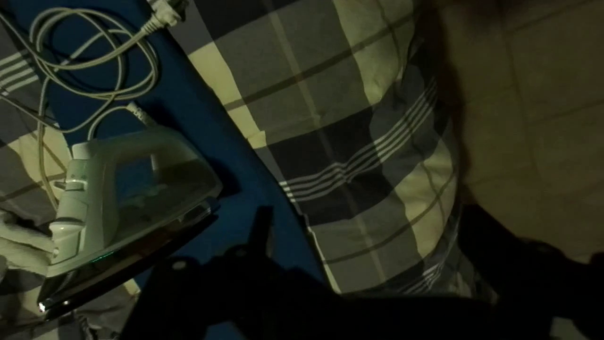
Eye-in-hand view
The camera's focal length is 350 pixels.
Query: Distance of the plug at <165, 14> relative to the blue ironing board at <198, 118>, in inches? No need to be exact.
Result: Around 5 inches, point to point.
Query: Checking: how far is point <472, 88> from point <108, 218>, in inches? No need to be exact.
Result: It's about 37 inches.
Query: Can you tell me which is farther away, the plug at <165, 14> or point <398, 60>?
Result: My answer is point <398, 60>.
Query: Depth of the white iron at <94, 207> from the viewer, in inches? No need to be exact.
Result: About 12 inches.
